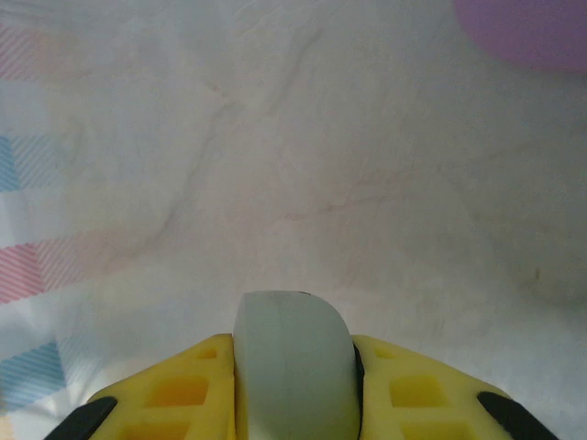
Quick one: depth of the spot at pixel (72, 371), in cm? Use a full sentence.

The spot at pixel (72, 371) has a depth from the camera of 52.4 centimetres.

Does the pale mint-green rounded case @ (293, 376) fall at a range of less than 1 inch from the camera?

No

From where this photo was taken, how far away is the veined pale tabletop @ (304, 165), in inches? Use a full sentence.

From where the picture was taken, the veined pale tabletop @ (304, 165) is about 5.7 inches away.

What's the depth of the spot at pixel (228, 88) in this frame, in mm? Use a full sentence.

The distance from the camera to the spot at pixel (228, 88) is 167 millimetres.

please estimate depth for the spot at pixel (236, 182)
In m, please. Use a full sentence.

Measured from the camera, the spot at pixel (236, 182) is 0.177 metres away.

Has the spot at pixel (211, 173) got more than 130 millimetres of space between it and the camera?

Yes

